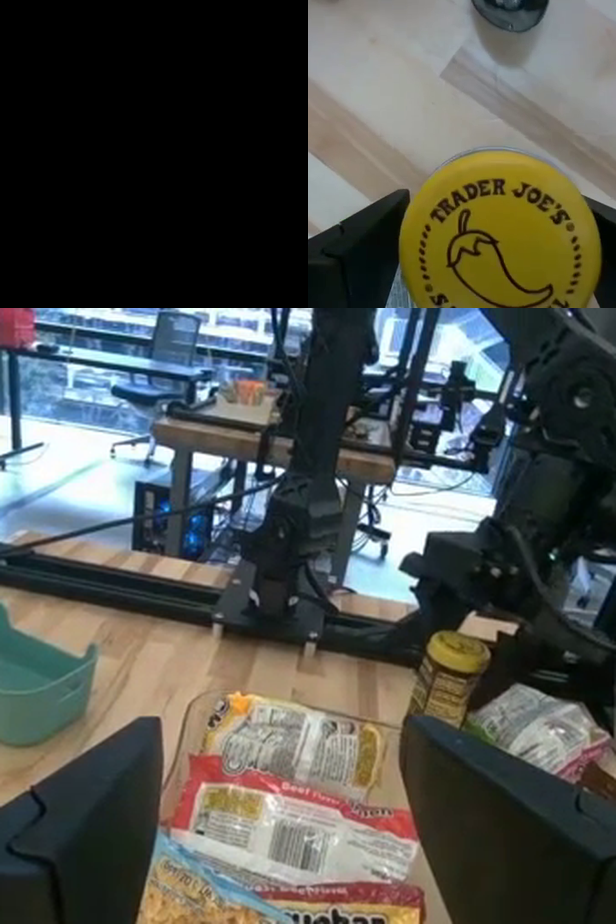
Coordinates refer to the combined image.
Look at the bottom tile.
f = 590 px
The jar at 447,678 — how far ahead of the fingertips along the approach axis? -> around 35.1 cm
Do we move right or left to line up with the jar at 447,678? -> right
